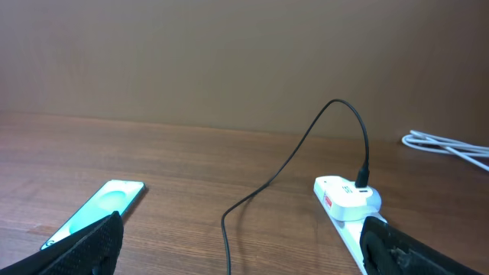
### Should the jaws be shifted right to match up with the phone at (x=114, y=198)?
No

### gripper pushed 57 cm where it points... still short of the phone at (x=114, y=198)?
No

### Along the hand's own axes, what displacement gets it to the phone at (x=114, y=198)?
19.5 cm to the left, 17.0 cm down and 22.9 cm forward

